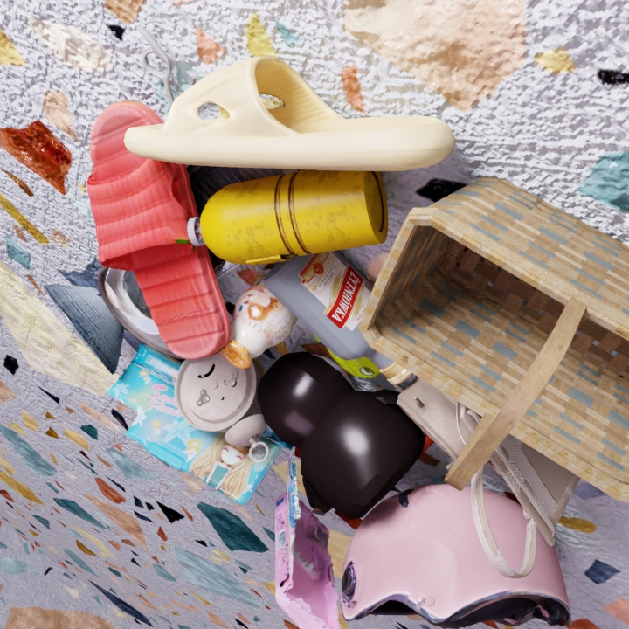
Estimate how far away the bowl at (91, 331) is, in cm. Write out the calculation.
Opposite edges: (47, 284), (115, 372)
True size ≈ 13.5 cm
Size in the image = √((115 − 47)² + (372 − 284)²) = 111 px
Focal length ≈ 800 px
Distance from the camera = focal length × true size / size in the image = 800 × 13.5 / 111 = 97.3 cm
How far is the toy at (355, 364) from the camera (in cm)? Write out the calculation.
Opposite edges: (327, 355), (380, 371)
True size ≈ 5.7 cm
Size in the image = √((380 − 327)² + (371 − 355)²) = 55 px
Distance from the camera = focal length × true size / size in the image = 800 × 5.7 / 55 = 82.9 cm
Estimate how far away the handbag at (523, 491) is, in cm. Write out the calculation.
Opposite edges: (455, 405), (578, 482)
True size ≈ 12.1 cm
Size in the image = √((578 − 455)² + (482 − 405)²) = 145 px
Distance from the camera = focal length × true size / size in the image = 800 × 12.1 / 145 = 66.8 cm
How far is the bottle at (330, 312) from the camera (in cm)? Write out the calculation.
Opposite edges: (293, 258), (411, 383)
True size ≈ 16.2 cm
Size in the image = √((411 − 293)² + (383 − 258)²) = 172 px
Distance from the camera = focal length × true size / size in the image = 800 × 16.2 / 172 = 75.3 cm
